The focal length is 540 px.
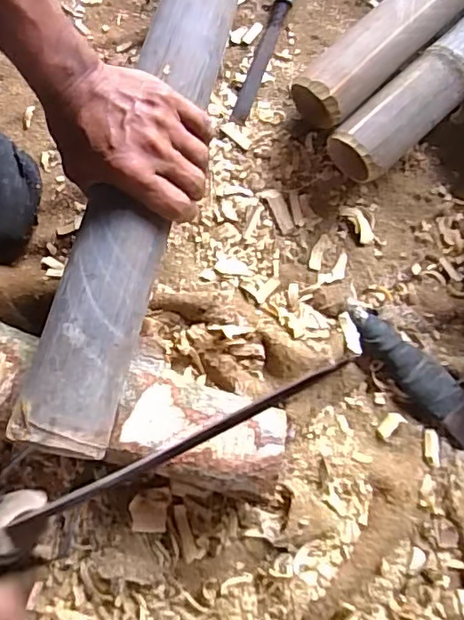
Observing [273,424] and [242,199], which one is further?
[242,199]

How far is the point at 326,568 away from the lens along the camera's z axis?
52.6 cm

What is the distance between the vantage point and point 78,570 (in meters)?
0.510

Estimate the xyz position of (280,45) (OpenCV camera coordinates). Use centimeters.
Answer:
(5.2, -27.3, 51.8)

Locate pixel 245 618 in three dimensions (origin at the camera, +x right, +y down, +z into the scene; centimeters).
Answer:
(0.5, 23.1, 52.7)

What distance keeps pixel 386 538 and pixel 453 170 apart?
0.328 m

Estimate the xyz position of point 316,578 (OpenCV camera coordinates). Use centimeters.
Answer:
(6.2, 20.0, 52.4)

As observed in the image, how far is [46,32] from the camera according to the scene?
1.104 ft

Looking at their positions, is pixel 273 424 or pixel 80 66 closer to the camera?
pixel 80 66

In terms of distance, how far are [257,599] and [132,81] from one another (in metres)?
0.429

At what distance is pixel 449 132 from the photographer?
0.542 m

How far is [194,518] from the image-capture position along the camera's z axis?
20.47 inches

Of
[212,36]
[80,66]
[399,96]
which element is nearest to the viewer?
[80,66]

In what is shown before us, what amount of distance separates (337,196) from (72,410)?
0.308 metres

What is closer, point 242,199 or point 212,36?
point 212,36

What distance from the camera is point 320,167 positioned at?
527 mm

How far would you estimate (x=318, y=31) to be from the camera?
20.66 inches

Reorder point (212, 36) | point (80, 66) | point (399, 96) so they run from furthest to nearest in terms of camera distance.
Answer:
point (399, 96) → point (212, 36) → point (80, 66)

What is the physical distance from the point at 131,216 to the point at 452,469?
347 mm

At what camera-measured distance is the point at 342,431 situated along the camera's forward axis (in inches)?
21.07

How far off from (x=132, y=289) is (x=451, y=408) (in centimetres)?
30.2

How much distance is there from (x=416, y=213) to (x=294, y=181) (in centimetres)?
12.0

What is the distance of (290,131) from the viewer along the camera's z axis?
524 mm
